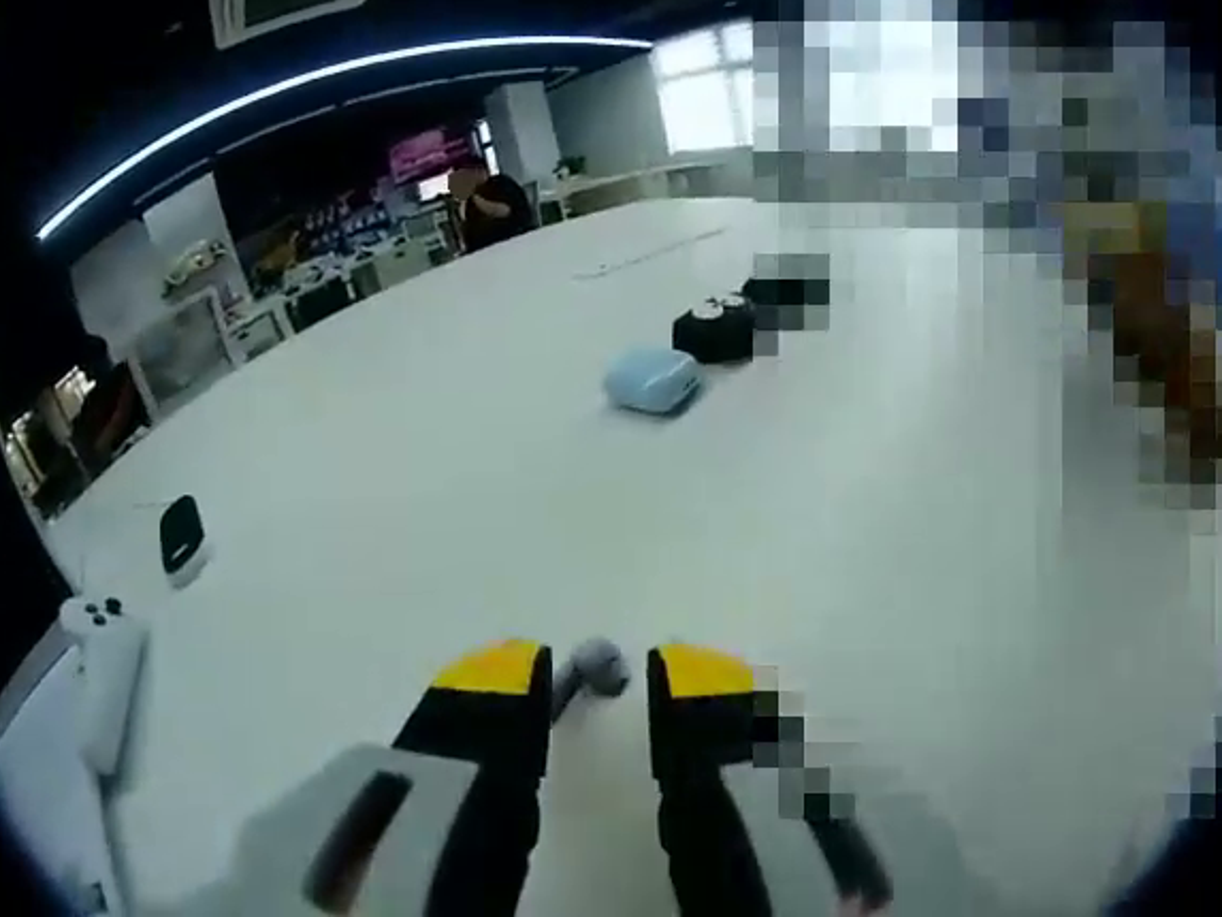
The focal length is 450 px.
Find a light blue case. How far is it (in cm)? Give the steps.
Location: (655, 382)
Edge pixels: (604, 380), (698, 380)
Size in the image = 698 − 604 = 94 px
Real size ≈ 5.4 cm
Distance from the camera = focal length × real size / size in the image = 450 × 5.4 / 94 = 25.9 cm
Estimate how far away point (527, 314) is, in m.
0.458
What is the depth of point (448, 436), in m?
0.276
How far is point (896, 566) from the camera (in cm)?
13.3
